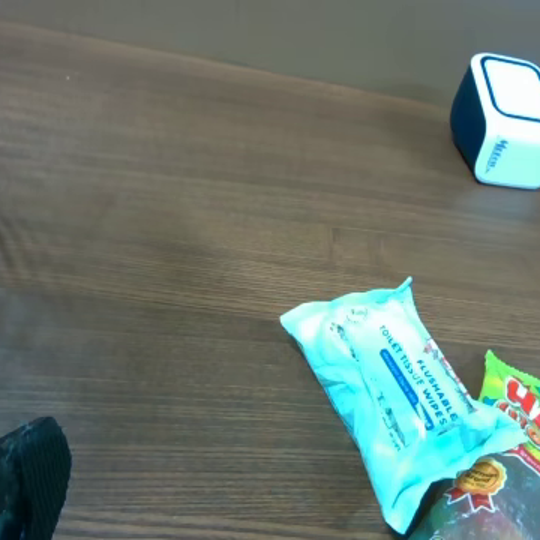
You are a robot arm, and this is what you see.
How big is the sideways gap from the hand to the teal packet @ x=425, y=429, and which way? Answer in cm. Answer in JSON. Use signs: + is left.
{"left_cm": -4.7}
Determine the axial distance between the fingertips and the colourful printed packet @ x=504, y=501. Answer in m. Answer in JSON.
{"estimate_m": 0.077}
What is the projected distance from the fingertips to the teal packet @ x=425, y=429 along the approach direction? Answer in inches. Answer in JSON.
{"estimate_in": 3.8}
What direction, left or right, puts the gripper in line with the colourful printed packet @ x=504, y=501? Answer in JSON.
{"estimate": "right"}
